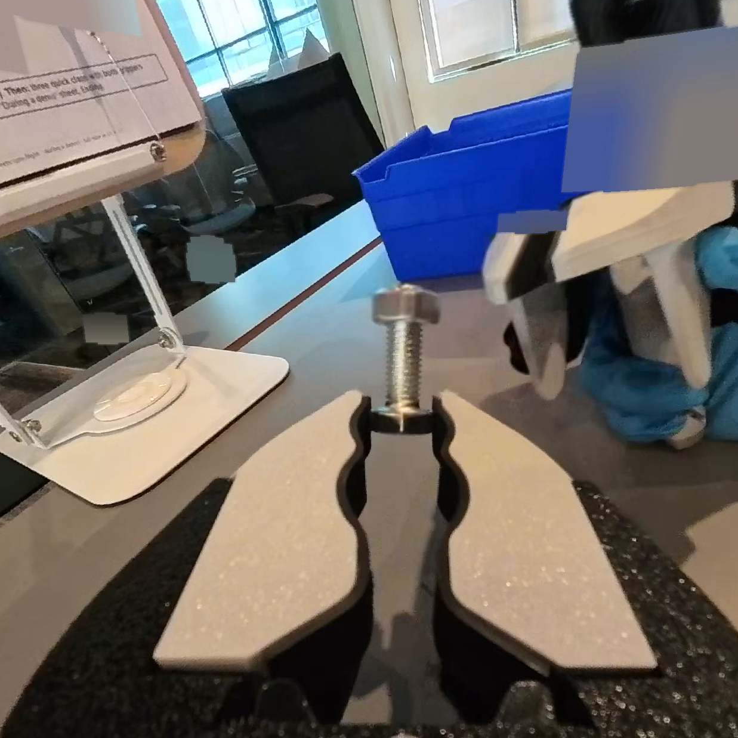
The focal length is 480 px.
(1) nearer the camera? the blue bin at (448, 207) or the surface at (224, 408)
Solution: That's the surface at (224, 408).
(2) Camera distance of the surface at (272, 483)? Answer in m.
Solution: It's roughly 0.093 metres from the lens.
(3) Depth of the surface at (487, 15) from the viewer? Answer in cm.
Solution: Maybe 384.0 centimetres.
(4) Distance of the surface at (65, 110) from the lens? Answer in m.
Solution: That's 0.348 metres.
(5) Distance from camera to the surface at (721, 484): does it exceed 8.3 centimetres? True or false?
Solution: True.
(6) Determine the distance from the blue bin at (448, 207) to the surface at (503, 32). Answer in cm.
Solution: The distance is about 419.6 centimetres.
